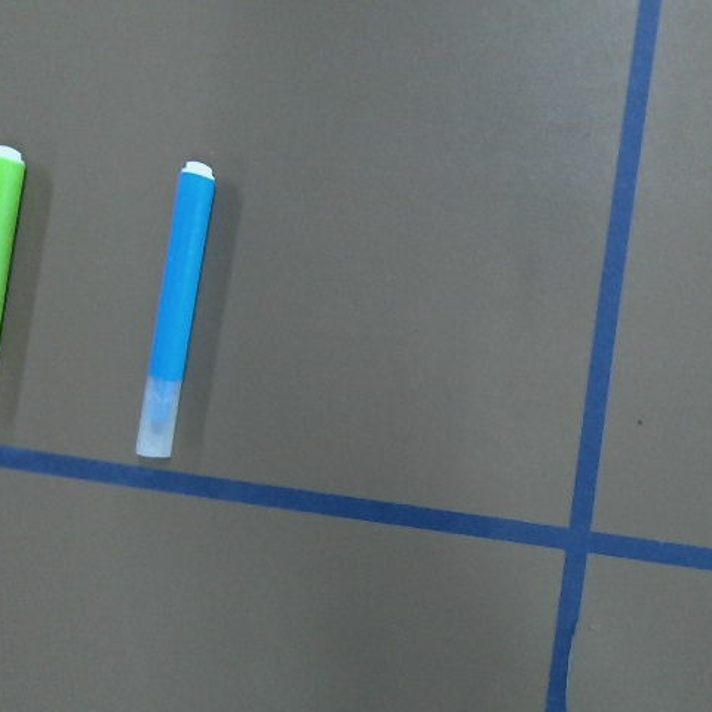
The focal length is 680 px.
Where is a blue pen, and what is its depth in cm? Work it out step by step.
Pixel: (198, 184)
Endpoints: (153, 457), (200, 163)
Span in pixels = sqrt((200 - 153)**2 + (457 - 163)**2) = 298 px
Real span ~ 13.6 cm
Depth = focal length * real span / span in pixels = 680 * 13.6 / 298 = 31.0 cm
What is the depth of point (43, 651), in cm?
31.9
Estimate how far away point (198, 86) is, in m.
0.324
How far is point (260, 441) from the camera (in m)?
0.319
